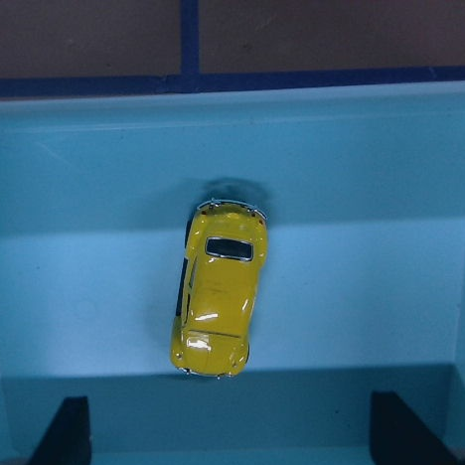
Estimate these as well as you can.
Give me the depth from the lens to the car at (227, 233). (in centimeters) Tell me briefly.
24.5cm from the camera.
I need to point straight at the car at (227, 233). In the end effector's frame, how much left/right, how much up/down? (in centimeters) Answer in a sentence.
Move 0.6cm to the right and 5.3cm up.
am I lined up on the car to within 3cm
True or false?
False.
